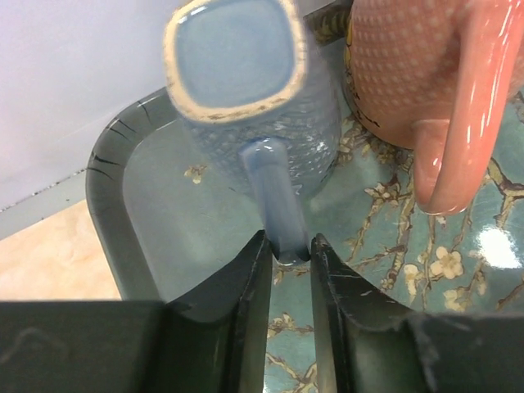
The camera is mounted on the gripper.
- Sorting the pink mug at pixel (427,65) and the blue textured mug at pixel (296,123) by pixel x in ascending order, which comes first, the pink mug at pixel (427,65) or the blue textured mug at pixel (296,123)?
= the blue textured mug
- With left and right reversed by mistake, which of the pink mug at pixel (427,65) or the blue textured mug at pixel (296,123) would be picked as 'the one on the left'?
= the pink mug
